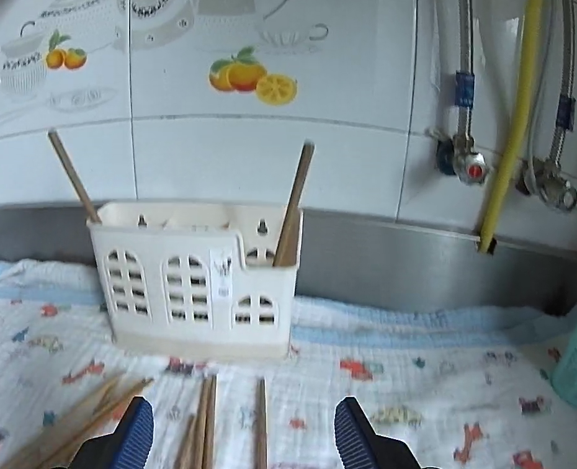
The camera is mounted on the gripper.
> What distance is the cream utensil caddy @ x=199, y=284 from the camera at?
32.8 centimeters
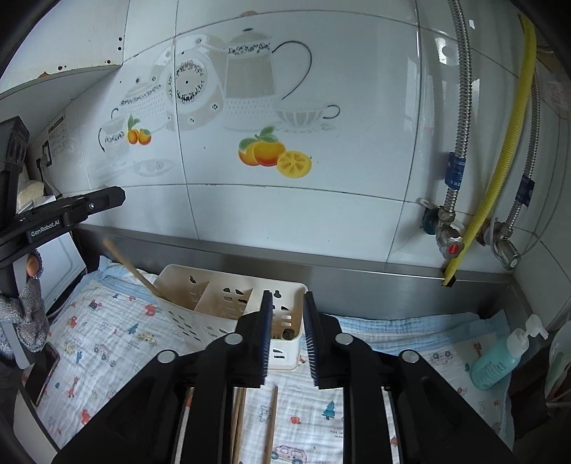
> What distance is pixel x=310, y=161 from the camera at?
26.8 centimeters
